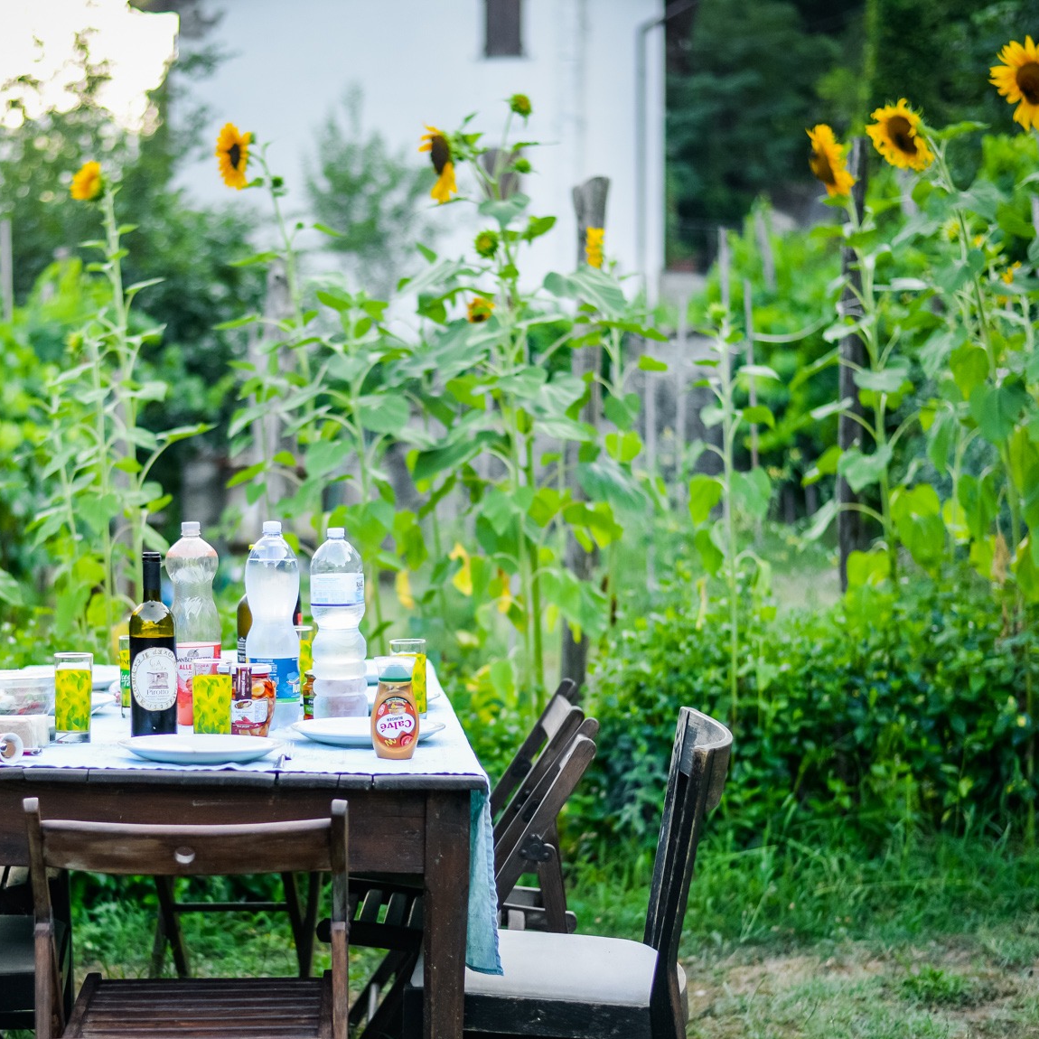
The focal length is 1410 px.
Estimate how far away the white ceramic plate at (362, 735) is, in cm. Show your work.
Edge pixels: (290, 730), (446, 725)
Physical size ≈ 27.1 cm
Size in pixels = √((446 − 290)² + (730 − 725)²) = 156 px
Depth = focal length × physical size / size in pixels = 1410 × 27.1 / 156 = 244.9 cm
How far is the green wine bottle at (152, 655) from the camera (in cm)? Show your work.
Edge pixels: (150, 551), (154, 734)
Physical size ≈ 32.6 cm
Size in pixels = √((154 − 150)² + (734 − 551)²) = 183 px
Depth = focal length × physical size / size in pixels = 1410 × 32.6 / 183 = 251.2 cm
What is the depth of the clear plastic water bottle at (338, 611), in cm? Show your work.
Edge pixels: (335, 527), (341, 717)
Physical size ≈ 35.9 cm
Size in pixels = √((341 − 335)² + (717 − 527)²) = 190 px
Depth = focal length × physical size / size in pixels = 1410 × 35.9 / 190 = 266.4 cm
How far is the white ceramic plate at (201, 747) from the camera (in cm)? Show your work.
Edge pixels: (124, 745), (280, 745)
Physical size ≈ 25.2 cm
Size in pixels = 280 − 124 = 156 px
Depth = focal length × physical size / size in pixels = 1410 × 25.2 / 156 = 227.8 cm
